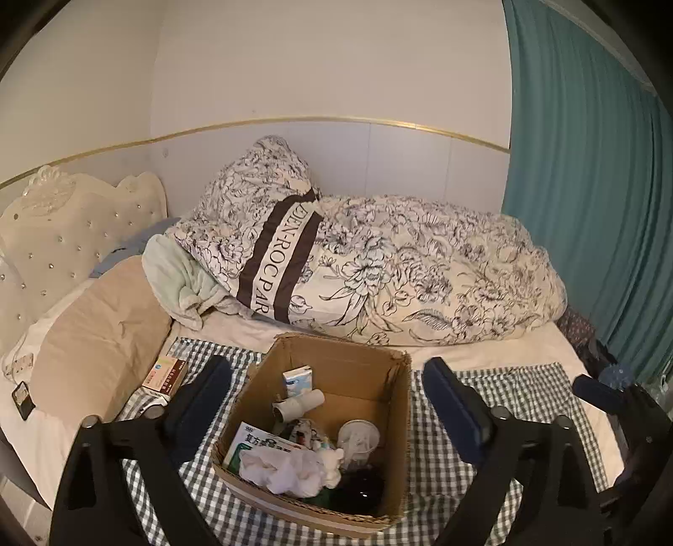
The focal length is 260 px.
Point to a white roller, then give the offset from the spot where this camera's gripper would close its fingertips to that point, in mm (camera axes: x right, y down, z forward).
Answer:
[300,405], offset (-45, 171, 293)

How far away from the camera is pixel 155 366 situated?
0.48 meters

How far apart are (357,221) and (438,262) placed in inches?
10.74

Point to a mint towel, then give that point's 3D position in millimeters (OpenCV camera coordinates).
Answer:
[176, 281], at (-405, -19, 623)

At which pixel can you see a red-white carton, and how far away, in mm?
[166, 373], 468 mm

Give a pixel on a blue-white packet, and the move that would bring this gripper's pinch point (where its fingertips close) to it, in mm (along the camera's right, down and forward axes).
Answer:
(298, 378), offset (-49, 128, 320)

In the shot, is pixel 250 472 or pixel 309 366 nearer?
pixel 250 472

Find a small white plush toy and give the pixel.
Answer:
(332, 462)

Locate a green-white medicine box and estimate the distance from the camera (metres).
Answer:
(270, 441), 0.269 metres

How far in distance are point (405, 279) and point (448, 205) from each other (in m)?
0.50

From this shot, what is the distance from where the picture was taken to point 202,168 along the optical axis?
125.0cm

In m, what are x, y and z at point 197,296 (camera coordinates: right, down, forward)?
(-0.350, 0.022, 0.650)

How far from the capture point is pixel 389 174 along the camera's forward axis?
113.2 centimetres

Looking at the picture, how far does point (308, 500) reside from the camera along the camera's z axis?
0.900 feet

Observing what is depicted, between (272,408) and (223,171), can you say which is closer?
(272,408)

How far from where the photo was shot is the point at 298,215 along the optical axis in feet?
2.11

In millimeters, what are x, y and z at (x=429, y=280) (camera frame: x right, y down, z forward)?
(256, -20, 609)

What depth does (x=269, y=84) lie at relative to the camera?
98.2cm

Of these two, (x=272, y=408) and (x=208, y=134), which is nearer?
(x=272, y=408)

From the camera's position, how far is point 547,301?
0.61 meters

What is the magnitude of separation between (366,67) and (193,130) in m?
1.00

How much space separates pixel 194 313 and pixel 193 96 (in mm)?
1300

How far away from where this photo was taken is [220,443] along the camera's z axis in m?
0.26
